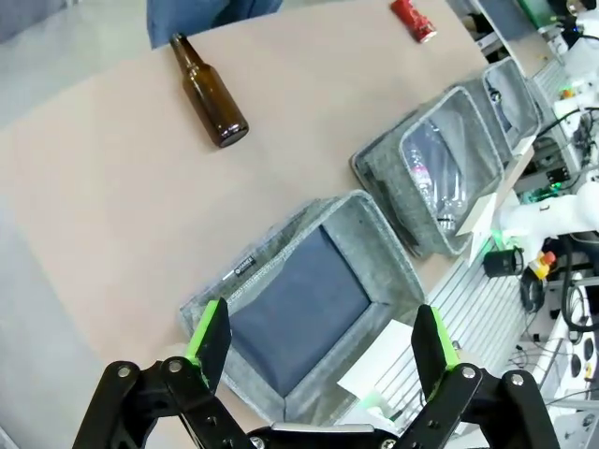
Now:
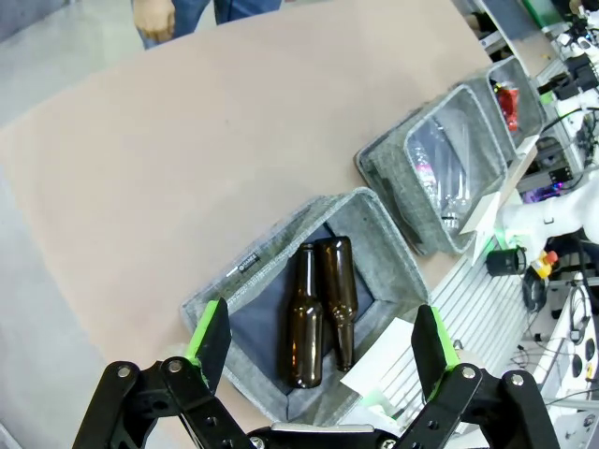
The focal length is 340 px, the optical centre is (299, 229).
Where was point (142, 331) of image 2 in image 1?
[140, 334]
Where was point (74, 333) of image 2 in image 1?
[72, 336]
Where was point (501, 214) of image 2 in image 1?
[497, 215]
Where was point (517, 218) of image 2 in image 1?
[514, 219]
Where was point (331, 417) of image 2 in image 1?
[328, 419]
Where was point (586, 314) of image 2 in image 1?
[584, 314]
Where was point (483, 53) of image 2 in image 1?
[479, 54]
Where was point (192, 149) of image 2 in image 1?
[188, 153]
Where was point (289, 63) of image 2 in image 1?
[285, 66]
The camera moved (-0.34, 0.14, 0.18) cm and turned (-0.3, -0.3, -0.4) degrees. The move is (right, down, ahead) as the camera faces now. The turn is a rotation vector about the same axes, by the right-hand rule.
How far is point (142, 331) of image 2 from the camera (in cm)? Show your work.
In image 1: (140, 334)
Lens distortion: too large to triangulate
Estimated depth ≈ 39.7 cm
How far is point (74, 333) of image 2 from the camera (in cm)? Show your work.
In image 1: (72, 336)
Lens distortion: too large to triangulate
Estimated depth ≈ 102.6 cm
